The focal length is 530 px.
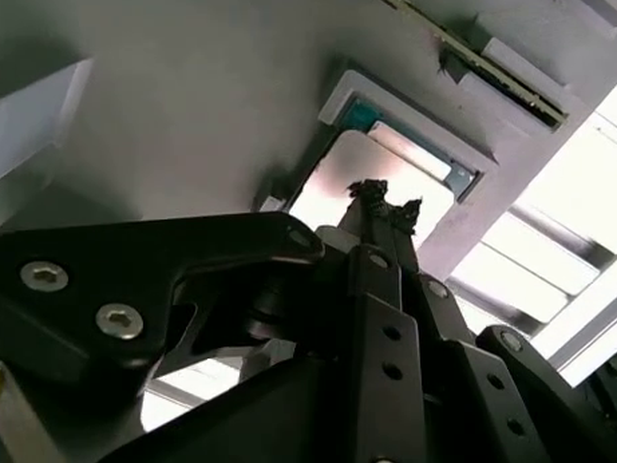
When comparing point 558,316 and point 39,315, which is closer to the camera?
point 39,315

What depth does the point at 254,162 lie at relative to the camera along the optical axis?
0.182 metres

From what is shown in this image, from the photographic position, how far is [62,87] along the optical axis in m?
0.165

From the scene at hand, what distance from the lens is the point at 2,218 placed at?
201 millimetres

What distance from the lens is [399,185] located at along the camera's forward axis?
0.167 m

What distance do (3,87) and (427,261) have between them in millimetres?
142

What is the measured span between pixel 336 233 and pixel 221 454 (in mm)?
82

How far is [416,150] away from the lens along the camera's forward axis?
0.538 ft

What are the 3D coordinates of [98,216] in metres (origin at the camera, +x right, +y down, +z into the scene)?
(-0.076, -0.005, 0.196)

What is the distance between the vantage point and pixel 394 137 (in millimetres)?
163

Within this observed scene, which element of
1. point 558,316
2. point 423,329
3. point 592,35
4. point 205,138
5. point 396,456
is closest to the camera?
point 396,456

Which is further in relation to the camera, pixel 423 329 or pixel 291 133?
pixel 291 133

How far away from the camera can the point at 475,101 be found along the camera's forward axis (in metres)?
0.166

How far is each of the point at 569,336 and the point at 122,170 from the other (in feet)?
0.622

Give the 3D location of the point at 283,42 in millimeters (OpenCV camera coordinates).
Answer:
(-7, -57, 163)

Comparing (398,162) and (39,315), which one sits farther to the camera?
(398,162)

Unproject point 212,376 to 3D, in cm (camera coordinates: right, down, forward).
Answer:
(-4.4, 6.7, 24.4)

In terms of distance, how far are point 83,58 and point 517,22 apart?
13.1cm

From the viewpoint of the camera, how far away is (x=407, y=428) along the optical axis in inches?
2.80

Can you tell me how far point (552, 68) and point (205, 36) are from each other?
0.105 metres

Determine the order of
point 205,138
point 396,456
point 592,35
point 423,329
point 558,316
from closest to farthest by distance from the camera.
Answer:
point 396,456, point 423,329, point 592,35, point 205,138, point 558,316

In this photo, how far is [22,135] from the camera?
0.502ft
